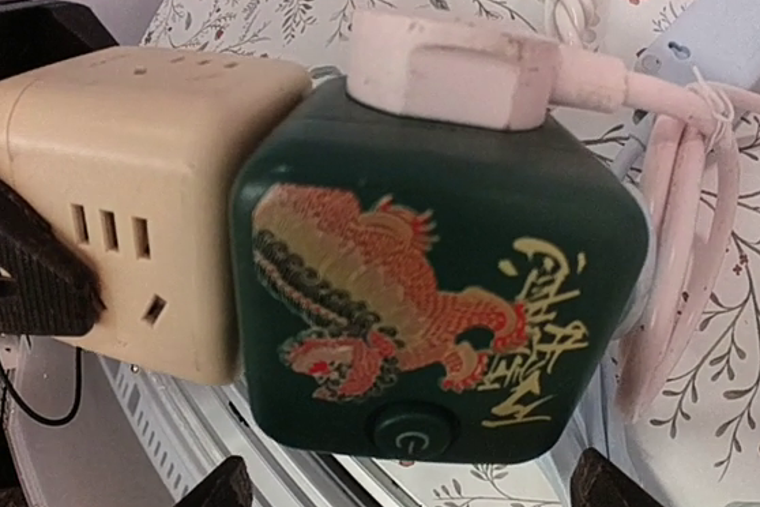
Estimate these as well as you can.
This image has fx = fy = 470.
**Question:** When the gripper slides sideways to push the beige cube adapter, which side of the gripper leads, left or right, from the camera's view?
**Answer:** Left

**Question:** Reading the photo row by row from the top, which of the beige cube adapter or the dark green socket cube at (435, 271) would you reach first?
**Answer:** The beige cube adapter

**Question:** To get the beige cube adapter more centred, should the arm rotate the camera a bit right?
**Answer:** No

